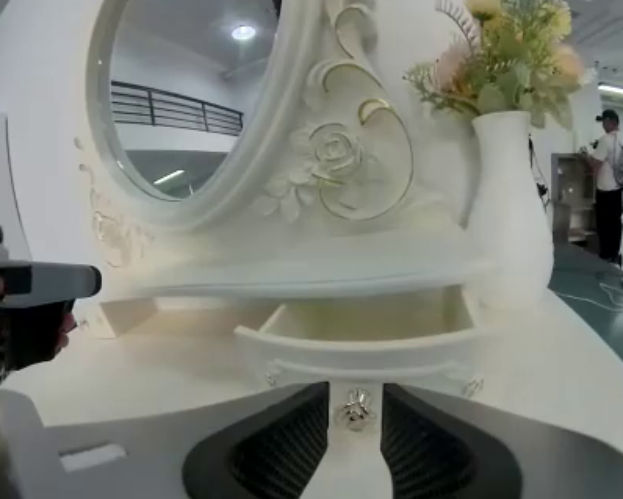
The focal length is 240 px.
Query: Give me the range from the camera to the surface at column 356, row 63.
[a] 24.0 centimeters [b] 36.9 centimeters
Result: [a]
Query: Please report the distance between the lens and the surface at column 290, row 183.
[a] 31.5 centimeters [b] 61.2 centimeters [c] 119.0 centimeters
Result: [a]
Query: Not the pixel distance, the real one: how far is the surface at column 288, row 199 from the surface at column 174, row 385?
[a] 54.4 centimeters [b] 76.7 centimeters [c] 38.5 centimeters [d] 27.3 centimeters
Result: [d]
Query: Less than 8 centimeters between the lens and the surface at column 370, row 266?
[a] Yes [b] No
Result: [b]
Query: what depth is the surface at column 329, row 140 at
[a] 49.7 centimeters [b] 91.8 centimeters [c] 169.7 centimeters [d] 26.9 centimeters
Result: [d]
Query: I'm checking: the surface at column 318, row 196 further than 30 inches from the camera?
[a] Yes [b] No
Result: [b]
